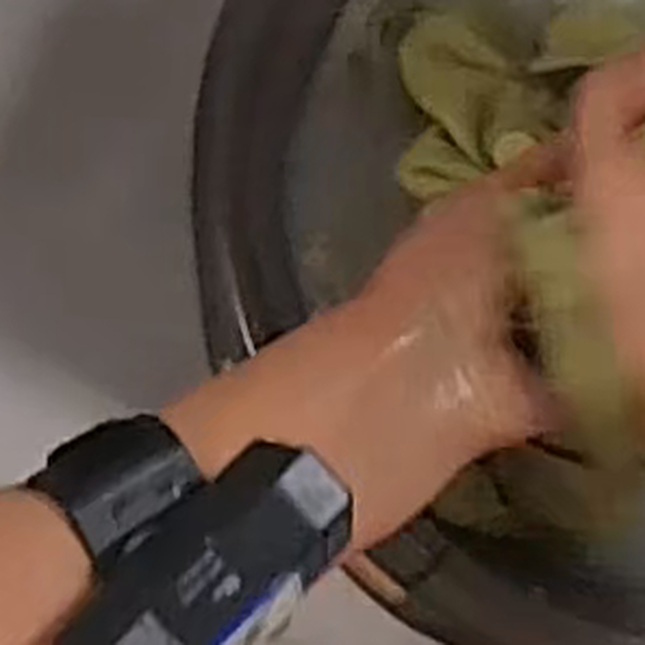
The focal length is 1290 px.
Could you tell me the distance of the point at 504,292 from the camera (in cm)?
39.2

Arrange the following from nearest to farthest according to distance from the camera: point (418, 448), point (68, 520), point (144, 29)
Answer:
point (68, 520)
point (418, 448)
point (144, 29)

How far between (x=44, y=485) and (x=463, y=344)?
0.414ft

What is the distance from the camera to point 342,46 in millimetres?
559

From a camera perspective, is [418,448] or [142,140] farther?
[142,140]

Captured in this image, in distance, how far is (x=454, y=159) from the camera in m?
0.439

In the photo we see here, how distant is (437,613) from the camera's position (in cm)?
46.4

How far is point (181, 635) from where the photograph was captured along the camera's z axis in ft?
0.951

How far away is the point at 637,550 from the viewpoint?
567 millimetres

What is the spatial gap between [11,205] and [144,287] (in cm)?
7.5

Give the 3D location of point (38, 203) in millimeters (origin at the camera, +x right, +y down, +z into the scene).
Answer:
(-119, -49, 532)

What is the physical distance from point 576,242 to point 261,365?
0.097 m

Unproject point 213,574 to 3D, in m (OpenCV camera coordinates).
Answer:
(-0.024, 0.055, 0.293)

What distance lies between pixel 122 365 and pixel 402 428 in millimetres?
223

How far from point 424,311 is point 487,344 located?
0.023m

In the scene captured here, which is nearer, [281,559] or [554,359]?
[281,559]

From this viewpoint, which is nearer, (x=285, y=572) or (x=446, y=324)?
(x=285, y=572)

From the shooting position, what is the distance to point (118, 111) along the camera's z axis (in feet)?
1.818

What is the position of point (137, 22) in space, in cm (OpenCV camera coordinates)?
(-8.0, -13.1, 55.3)

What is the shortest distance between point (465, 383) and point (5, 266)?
22.5 cm

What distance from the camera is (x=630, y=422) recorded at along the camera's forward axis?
38.9 cm

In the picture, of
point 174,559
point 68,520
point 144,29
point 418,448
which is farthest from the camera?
point 144,29

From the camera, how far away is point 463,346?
0.384m
